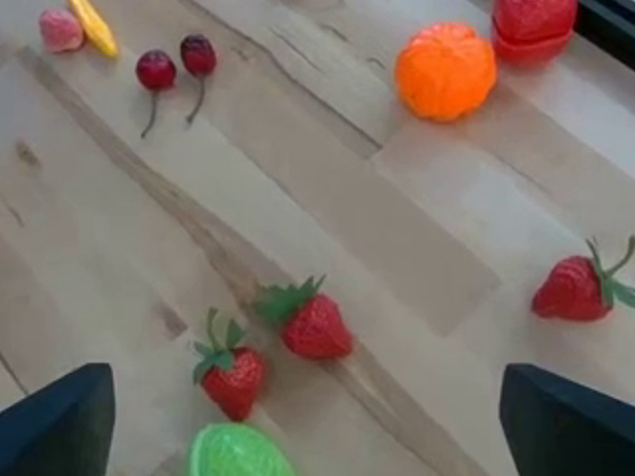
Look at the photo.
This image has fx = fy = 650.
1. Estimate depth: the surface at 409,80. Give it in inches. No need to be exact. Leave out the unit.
14
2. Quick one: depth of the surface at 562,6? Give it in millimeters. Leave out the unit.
350
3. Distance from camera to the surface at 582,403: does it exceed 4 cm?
yes
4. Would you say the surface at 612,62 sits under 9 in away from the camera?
no
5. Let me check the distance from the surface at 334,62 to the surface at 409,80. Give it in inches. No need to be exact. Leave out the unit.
2
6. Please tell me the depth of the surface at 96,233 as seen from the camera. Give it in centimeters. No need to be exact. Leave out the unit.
36
